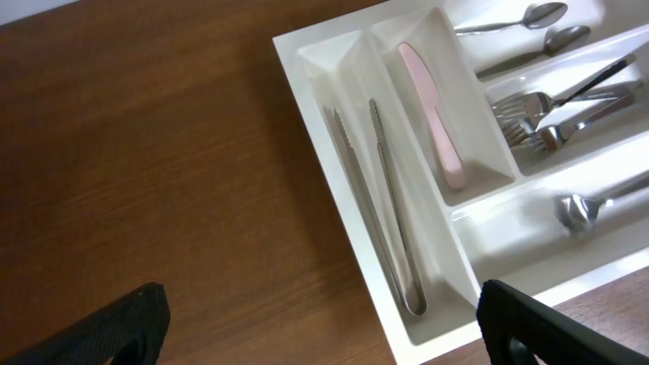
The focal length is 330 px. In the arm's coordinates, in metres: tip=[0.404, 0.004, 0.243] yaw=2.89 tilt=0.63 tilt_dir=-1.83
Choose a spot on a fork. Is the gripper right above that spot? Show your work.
Fork: at (521, 112)
Where the gripper would land: (320, 256)
Offset right in the picture ~ 0.223 m
Offset up in the picture ~ 0.162 m
Picture right, in the arm's axes = (cos(yaw), sin(yaw)) = (cos(2.89), sin(2.89)) = (-0.969, 0.249)
Picture up, in the arm's axes = (-sin(yaw), cos(yaw)) = (-0.249, -0.969)
Move = offset right * picture right + offset up * picture up = 0.223 * (-0.969, 0.249) + 0.162 * (-0.249, -0.969) = (-0.256, -0.101) m
Target = tip + move = (0.404, 0.004) + (-0.256, -0.101) = (0.148, -0.097) m
Distance to move = sqrt((-0.256)**2 + (-0.101)**2) = 0.275 m
Lined up (within 0.02 m)? 0.275 >= 0.02, so no
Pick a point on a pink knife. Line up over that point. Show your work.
Pink knife: at (420, 74)
Where the gripper would land: (320, 256)
Offset right in the picture ~ 0.110 m
Offset up in the picture ~ 0.204 m
Picture right, in the arm's axes = (cos(yaw), sin(yaw)) = (cos(2.89), sin(2.89)) = (-0.969, 0.249)
Picture up, in the arm's axes = (-sin(yaw), cos(yaw)) = (-0.249, -0.969)
Move = offset right * picture right + offset up * picture up = 0.110 * (-0.969, 0.249) + 0.204 * (-0.249, -0.969) = (-0.157, -0.170) m
Target = tip + move = (0.404, 0.004) + (-0.157, -0.170) = (0.247, -0.166) m
Distance to move = sqrt((-0.157)**2 + (-0.170)**2) = 0.231 m
Lined up to begin with (within 0.02 m)? 0.231 >= 0.02, so no
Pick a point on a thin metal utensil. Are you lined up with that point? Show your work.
Thin metal utensil: at (404, 277)
Where the gripper would land: (320, 256)
Offset right in the picture ~ 0.087 m
Offset up in the picture ~ -0.020 m
Picture right, in the arm's axes = (cos(yaw), sin(yaw)) = (cos(2.89), sin(2.89)) = (-0.969, 0.249)
Picture up, in the arm's axes = (-sin(yaw), cos(yaw)) = (-0.249, -0.969)
Move = offset right * picture right + offset up * picture up = 0.087 * (-0.969, 0.249) + (-0.020) * (-0.249, -0.969) = (-0.079, 0.041) m
Target = tip + move = (0.404, 0.004) + (-0.079, 0.041) = (0.325, 0.045) m
Distance to move = sqrt((-0.079)**2 + 0.041**2) = 0.089 m
Lined up (within 0.02 m)? 0.089 >= 0.02, so no
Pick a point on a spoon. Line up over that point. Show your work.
Spoon: at (542, 15)
Where the gripper would land: (320, 256)
Offset right in the picture ~ 0.256 m
Offset up in the picture ~ 0.281 m
Picture right, in the arm's axes = (cos(yaw), sin(yaw)) = (cos(2.89), sin(2.89)) = (-0.969, 0.249)
Picture up, in the arm's axes = (-sin(yaw), cos(yaw)) = (-0.249, -0.969)
Move = offset right * picture right + offset up * picture up = 0.256 * (-0.969, 0.249) + 0.281 * (-0.249, -0.969) = (-0.318, -0.209) m
Target = tip + move = (0.404, 0.004) + (-0.318, -0.209) = (0.086, -0.205) m
Distance to move = sqrt((-0.318)**2 + (-0.209)**2) = 0.381 m
Lined up to begin with (within 0.02 m)? 0.381 >= 0.02, so no
